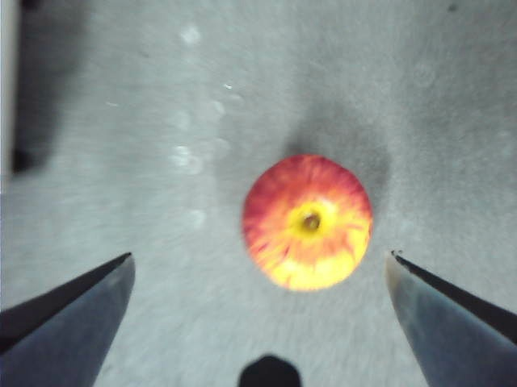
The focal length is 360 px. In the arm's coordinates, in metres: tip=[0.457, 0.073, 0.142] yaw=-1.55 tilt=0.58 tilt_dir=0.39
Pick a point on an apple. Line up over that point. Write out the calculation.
Apple: at (308, 222)
Going straight down, the gripper lands at: (287, 259)
Offset right in the image ≈ 0.010 m
Offset up in the image ≈ 0.019 m
Image right, in the arm's axes = (cos(yaw), sin(yaw)) = (cos(-1.55), sin(-1.55)) = (0.021, -1.000)
Image up, in the arm's axes = (-sin(yaw), cos(yaw)) = (1.000, 0.021)
Move = offset right × image right + offset up × image up = 0.010 × (0.021, -1.000) + 0.019 × (1.000, 0.021) = (0.019, -0.010) m
Target = tip + move = (0.457, 0.073) + (0.019, -0.010) = (0.476, 0.063) m
Length of the move = √(0.019² + (-0.010)²) = 0.021 m
Already lined up (within 0.02 m)? 0.021 ≥ 0.02, so no
